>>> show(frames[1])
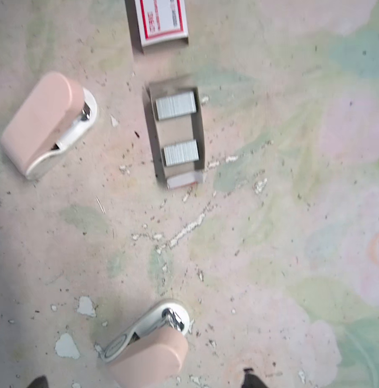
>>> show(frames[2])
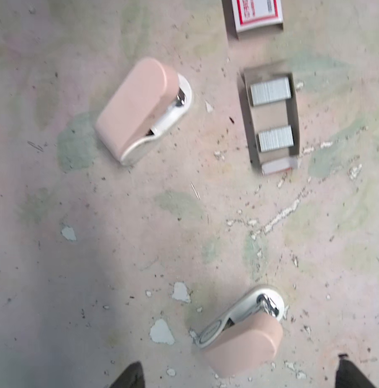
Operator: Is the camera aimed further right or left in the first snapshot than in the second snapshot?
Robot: right
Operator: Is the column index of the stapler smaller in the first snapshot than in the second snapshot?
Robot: yes
